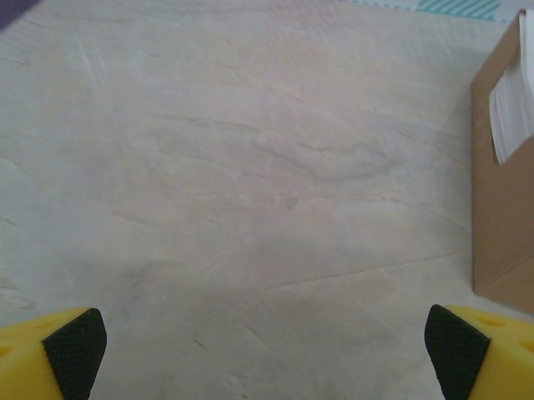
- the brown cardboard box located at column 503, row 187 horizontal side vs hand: right
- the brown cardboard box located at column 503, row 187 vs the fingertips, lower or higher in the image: higher
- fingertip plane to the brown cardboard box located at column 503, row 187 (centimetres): 8.4
